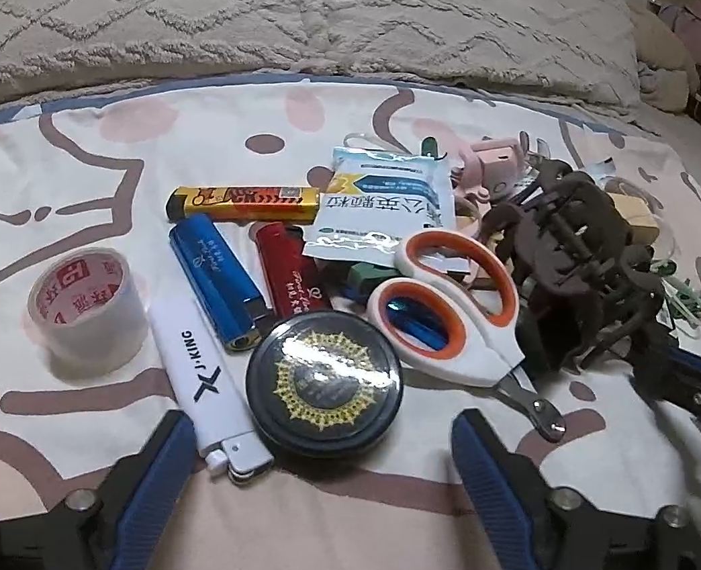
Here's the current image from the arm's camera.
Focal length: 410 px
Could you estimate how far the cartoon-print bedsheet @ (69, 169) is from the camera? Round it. 0.22 metres
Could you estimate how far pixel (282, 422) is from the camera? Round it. 0.11 metres
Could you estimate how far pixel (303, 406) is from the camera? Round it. 0.12 metres
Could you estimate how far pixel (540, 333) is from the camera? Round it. 0.14 metres
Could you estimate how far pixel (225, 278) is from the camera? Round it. 0.16 metres
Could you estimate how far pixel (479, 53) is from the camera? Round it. 0.51 metres
